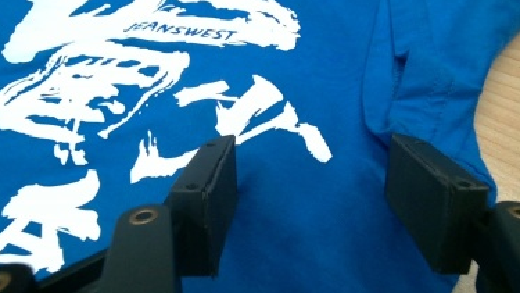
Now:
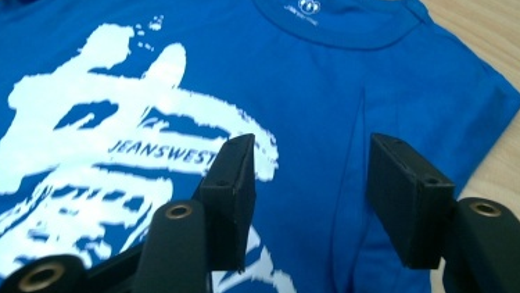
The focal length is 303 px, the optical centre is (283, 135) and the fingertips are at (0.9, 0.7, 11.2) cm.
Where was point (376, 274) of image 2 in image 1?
[413, 121]
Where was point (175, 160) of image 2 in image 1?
[192, 36]
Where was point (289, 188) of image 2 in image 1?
[312, 52]
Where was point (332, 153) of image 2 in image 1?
[356, 24]
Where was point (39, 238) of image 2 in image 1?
[51, 100]
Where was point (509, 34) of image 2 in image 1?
out of view
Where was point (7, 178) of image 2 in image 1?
[21, 54]
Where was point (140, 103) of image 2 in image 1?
out of view
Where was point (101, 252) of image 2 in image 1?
[115, 108]
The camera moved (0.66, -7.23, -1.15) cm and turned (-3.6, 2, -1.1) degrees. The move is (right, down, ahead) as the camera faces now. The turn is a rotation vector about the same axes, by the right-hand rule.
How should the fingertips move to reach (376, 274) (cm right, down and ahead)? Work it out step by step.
Same point in image 1: (413, 121)
Lens distortion: small
Corrected for the turn = (413, 121) rotated by (3.6, -2, 1.1) degrees = (402, 105)
Disparity in y = 105 - 274 = -169 px
Pixels from centre = 105 - 135 = -30 px
Depth = (focal length * move down - pixels from centre * move ahead) / disparity = (303 * (-7.23) - (-30) * (-1.15)) / (-169) = (-2190.69 - 34.5) / (-169) = -2225.19 / (-169) = 13.2 cm
Right of the camera = (x - centre x) * depth / focal length = (376 - 283) * 13.2 / 303 = 4.1 cm
Down from the camera = (y - centre y) * depth / focal length = (274 - 135) * 13.2 / 303 = 6.1 cm
Offset = (right, down, depth) - fingertips = (4.1, 6.1, 13.2) - (0.9, 0.7, 11.2) = (3.2, 5.4, 2.0) cm
Would the fingertips close on that exact spot? no
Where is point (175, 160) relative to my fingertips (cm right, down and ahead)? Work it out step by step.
Same point in image 1: (192, 36)
Lens distortion: small
Corrected for the turn = (192, 36) rotated by (3.6, -2, 1.1) degrees = (180, 11)
Disparity in y = 11 - 160 = -149 px
Pixels from centre = 11 - 135 = -124 px
Depth = (focal length * move down - pixels from centre * move ahead) / disparity = (303 * (-7.23) - (-124) * (-1.15)) / (-149) = (-2190.69 - 142.6) / (-149) = -2333.29 / (-149) = 15.7 cm
Right of the camera = (x - centre x) * depth / focal length = (175 - 283) * 15.7 / 303 = -5.6 cm
Down from the camera = (y - centre y) * depth / focal length = (160 - 135) * 15.7 / 303 = 1.3 cm
Offset = (right, down, depth) - fingertips = (-5.6, 1.3, 15.7) - (0.9, 0.7, 11.2) = (-6.5, 0.6, 4.5) cm
Would the fingertips close on that exact spot? no
